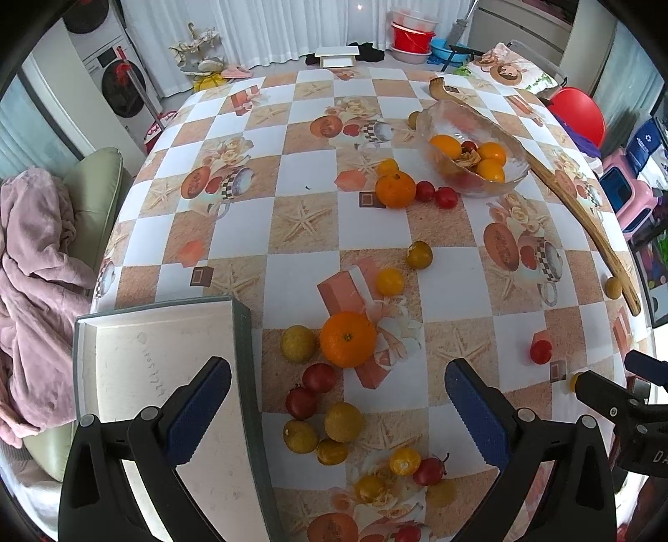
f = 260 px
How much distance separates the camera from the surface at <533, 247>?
20.7 centimeters
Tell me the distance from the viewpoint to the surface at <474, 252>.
21.0 centimeters
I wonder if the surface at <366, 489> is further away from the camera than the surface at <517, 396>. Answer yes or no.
No
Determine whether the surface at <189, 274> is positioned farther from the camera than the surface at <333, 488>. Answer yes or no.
Yes
